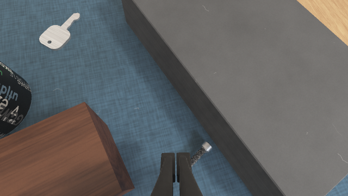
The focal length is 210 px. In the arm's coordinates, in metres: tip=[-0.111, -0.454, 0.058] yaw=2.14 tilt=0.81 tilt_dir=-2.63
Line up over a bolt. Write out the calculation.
Bolt: at (201, 152)
Going straight down, the gripper lands at: (172, 163)
Error right in the image ≈ 0.024 m
Error up in the image ≈ 0.007 m
Image right, in the arm's axes = (cos(yaw), sin(yaw)) = (cos(2.14), sin(2.14)) = (-0.539, 0.842)
Image up, in the arm's axes = (-sin(yaw), cos(yaw)) = (-0.842, -0.539)
Move = error right × image right + error up × image up = 0.024 × (-0.539, 0.842) + 0.007 × (-0.842, -0.539) = (-0.019, 0.016) m
Goal = tip + move = (-0.111, -0.454) + (-0.019, 0.016) = (-0.130, -0.438) m
Length of the move = √((-0.019)² + 0.016²) = 0.025 m
Lined up already (within 0.02 m)? 0.025 ≥ 0.02, so no
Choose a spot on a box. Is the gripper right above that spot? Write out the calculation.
Box: at (256, 86)
Going straight down, the gripper lands at: (172, 163)
Error right in the image ≈ 0.060 m
Error up in the image ≈ 0.049 m
Image right, in the arm's axes = (cos(yaw), sin(yaw)) = (cos(2.14), sin(2.14)) = (-0.539, 0.842)
Image up, in the arm's axes = (-sin(yaw), cos(yaw)) = (-0.842, -0.539)
Move = error right × image right + error up × image up = 0.060 × (-0.539, 0.842) + 0.049 × (-0.842, -0.539) = (-0.074, 0.024) m
Goal = tip + move = (-0.111, -0.454) + (-0.074, 0.024) = (-0.185, -0.430) m
Length of the move = √((-0.074)² + 0.024²) = 0.078 m
Lined up (within 0.02 m)? 0.078 ≥ 0.02, so no
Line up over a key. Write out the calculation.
Key: at (58, 34)
Going straight down, the gripper lands at: (172, 163)
Error right in the image ≈ -0.118 m
Error up in the image ≈ 0.129 m
Image right, in the arm's axes = (cos(yaw), sin(yaw)) = (cos(2.14), sin(2.14)) = (-0.539, 0.842)
Image up, in the arm's axes = (-sin(yaw), cos(yaw)) = (-0.842, -0.539)
Move = error right × image right + error up × image up = -0.118 × (-0.539, 0.842) + 0.129 × (-0.842, -0.539) = (-0.045, -0.169) m
Goal = tip + move = (-0.111, -0.454) + (-0.045, -0.169) = (-0.156, -0.623) m
Length of the move = √((-0.045)² + (-0.169)²) = 0.175 m
Lined up already (within 0.02 m)? 0.175 ≥ 0.02, so no
